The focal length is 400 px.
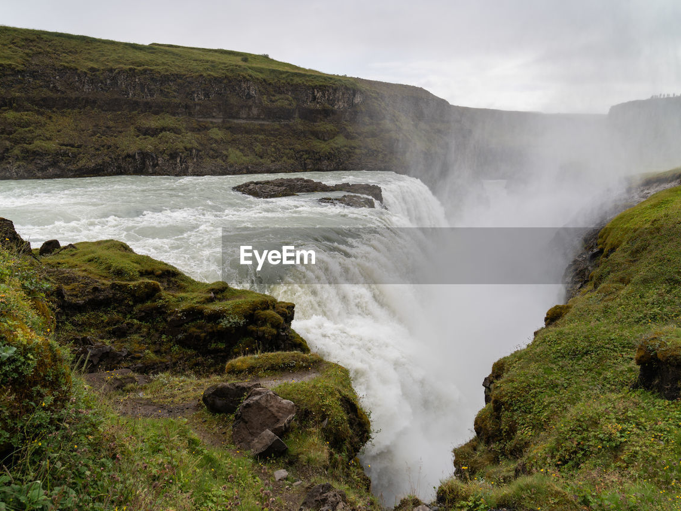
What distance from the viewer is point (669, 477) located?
5.46 m

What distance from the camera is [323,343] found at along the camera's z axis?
14791mm

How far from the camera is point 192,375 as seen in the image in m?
10.7

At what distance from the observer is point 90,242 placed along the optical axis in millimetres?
15959

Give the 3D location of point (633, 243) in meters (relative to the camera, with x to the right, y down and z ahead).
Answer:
(12.15, -0.51, 16.61)

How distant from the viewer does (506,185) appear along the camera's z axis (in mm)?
76774

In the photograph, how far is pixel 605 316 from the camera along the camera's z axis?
11643mm

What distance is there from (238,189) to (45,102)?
37.2 m

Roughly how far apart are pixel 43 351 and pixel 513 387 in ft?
30.6

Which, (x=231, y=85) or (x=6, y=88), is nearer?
(x=6, y=88)

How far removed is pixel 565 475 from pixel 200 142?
2544 inches

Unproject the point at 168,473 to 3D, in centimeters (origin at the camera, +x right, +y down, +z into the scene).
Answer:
(-209, 265, 480)

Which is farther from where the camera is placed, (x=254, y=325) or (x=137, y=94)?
(x=137, y=94)

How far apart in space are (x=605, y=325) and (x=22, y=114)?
2648 inches

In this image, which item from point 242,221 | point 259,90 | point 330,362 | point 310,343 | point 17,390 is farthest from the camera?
point 259,90

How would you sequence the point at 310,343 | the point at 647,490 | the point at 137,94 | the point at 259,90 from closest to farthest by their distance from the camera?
the point at 647,490
the point at 310,343
the point at 137,94
the point at 259,90

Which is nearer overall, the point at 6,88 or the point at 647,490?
the point at 647,490

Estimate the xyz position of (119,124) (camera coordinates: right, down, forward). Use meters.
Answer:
(-33.03, -19.48, 58.91)

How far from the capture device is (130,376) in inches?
369

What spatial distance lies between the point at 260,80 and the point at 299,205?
53.8m

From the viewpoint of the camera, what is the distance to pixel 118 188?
4011 centimetres

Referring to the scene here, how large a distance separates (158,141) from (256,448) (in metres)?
59.8

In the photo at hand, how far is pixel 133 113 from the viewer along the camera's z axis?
2429 inches
